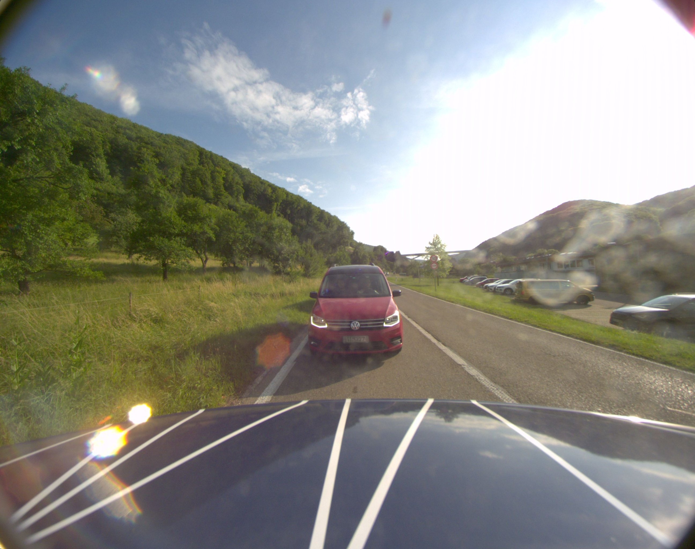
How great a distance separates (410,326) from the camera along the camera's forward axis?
7580 mm

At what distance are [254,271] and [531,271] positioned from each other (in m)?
61.3

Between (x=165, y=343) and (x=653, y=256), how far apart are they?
38563mm

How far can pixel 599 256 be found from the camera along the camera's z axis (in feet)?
102

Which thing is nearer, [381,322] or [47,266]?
[381,322]

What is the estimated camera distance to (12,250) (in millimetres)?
8965

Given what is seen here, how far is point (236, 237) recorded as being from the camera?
23347 millimetres

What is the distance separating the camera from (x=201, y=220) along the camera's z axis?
2139 centimetres

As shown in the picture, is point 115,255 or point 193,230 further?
point 115,255

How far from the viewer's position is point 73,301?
444 inches

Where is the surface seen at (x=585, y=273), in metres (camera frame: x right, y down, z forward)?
(38.38, -0.66, 39.53)

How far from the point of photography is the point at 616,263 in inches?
1148

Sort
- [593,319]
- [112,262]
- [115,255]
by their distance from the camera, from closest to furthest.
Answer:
1. [593,319]
2. [112,262]
3. [115,255]

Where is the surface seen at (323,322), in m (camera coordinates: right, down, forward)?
(-0.44, 0.78, 4.17)

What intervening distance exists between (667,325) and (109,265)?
35.9 m

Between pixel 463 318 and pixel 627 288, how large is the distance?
2960 centimetres

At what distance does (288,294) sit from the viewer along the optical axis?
16.4 metres

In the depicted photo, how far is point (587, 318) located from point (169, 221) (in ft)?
90.2

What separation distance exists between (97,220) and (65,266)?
39.3 meters

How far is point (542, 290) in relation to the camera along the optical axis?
19.0 metres

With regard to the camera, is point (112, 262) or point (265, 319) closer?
point (265, 319)

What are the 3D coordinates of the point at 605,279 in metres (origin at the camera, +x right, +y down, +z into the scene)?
(32.21, 0.29, 30.60)

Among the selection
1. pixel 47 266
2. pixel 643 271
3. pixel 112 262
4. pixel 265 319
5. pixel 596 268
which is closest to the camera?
pixel 265 319
